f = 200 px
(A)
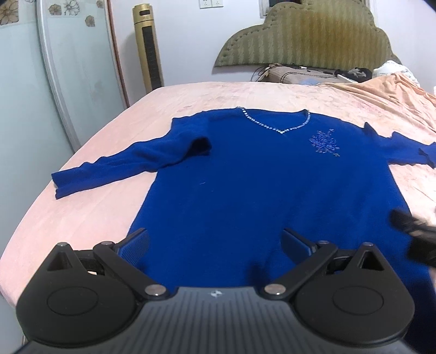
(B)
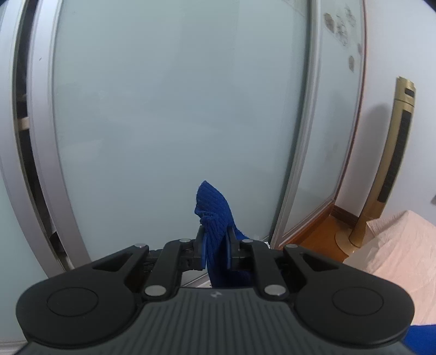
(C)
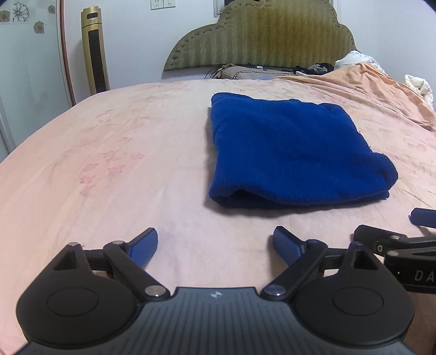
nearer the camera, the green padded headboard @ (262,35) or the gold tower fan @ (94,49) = The gold tower fan.
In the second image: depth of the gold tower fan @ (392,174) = 78 cm.
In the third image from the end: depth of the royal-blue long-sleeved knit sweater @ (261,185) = 27 cm.
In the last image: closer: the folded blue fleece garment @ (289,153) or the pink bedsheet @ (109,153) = The folded blue fleece garment.
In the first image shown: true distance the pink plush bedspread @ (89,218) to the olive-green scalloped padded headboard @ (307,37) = 168 cm.
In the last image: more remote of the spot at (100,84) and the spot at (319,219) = The spot at (100,84).
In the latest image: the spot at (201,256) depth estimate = 14 cm.
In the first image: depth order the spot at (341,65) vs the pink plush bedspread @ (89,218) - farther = The spot at (341,65).
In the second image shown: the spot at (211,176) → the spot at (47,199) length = 34 cm.
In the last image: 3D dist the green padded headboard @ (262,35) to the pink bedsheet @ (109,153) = 150 cm.
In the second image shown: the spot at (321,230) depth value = 117 cm.
